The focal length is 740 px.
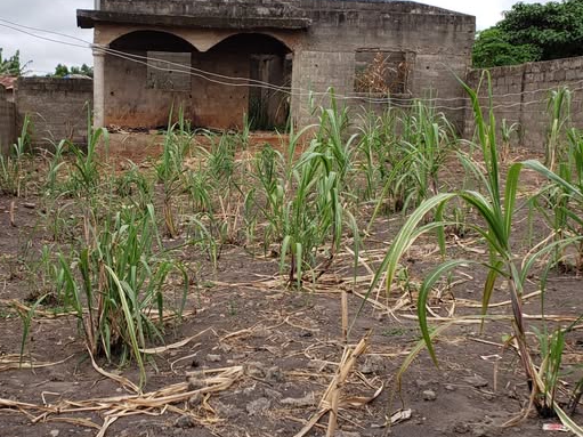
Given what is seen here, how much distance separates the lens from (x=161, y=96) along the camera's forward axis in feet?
40.0

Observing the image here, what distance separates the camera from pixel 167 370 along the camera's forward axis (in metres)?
2.42

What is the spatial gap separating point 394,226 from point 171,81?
905cm

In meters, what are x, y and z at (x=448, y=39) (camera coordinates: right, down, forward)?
(2.36, -2.72, 11.55)

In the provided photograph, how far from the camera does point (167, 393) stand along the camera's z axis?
7.25ft

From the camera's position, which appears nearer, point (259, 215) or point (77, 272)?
point (77, 272)

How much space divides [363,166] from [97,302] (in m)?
2.13

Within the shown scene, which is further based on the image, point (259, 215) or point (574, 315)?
point (259, 215)

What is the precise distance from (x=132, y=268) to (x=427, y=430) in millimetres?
1023

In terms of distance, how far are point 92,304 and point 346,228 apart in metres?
2.10

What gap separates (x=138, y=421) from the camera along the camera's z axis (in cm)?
203

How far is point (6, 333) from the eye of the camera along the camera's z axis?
2.82m

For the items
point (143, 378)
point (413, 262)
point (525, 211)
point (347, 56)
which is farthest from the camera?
point (347, 56)

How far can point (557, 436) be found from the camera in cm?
196

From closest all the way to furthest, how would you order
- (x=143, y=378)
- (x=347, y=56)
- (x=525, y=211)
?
(x=143, y=378)
(x=525, y=211)
(x=347, y=56)

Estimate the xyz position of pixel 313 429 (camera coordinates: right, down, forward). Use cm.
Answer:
(6, 57, 202)

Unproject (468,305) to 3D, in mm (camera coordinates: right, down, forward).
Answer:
(731, 363, 3193)

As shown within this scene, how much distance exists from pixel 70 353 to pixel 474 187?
139 inches

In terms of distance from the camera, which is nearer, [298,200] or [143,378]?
[143,378]

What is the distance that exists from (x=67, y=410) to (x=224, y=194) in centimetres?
263

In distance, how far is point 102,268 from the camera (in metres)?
2.37

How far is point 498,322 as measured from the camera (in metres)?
2.98

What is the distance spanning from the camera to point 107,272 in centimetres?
233
